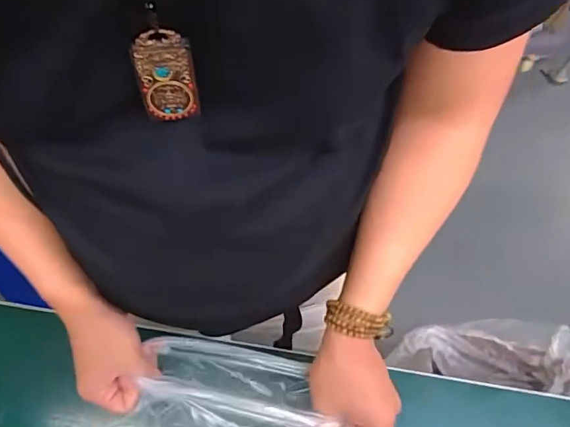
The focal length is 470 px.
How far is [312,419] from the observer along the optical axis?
408 millimetres

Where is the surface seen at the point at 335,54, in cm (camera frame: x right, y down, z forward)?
(2.4, -7.9, 25.2)

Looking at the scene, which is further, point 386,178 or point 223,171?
point 386,178

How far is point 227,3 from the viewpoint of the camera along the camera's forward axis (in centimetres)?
22.2

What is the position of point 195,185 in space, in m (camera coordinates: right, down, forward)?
(-0.059, -0.017, 0.301)

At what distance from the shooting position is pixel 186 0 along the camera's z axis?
220 mm

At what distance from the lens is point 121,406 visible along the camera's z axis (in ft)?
1.31

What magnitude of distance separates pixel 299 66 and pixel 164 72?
70 mm

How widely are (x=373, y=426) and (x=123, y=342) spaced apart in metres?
0.23

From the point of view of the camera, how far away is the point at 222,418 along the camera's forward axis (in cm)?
40.8

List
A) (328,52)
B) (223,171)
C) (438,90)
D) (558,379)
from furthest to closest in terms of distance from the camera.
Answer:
(558,379) > (438,90) > (223,171) > (328,52)

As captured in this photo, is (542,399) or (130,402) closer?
(130,402)

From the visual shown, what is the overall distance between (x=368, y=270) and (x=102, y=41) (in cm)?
27.2

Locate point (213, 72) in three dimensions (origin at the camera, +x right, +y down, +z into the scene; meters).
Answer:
(-0.039, -0.073, 0.253)

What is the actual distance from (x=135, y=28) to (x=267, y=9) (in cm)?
6.4

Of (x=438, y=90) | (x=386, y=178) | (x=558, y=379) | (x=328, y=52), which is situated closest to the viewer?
(x=328, y=52)

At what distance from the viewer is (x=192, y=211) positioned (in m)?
0.31

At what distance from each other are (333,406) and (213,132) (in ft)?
0.88

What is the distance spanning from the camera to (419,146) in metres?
0.38

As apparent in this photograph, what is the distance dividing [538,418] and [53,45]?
54.5 cm

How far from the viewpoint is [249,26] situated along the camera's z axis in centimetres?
23.1

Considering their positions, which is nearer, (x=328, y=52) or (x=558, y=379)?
(x=328, y=52)

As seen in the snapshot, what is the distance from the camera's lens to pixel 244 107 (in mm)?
271
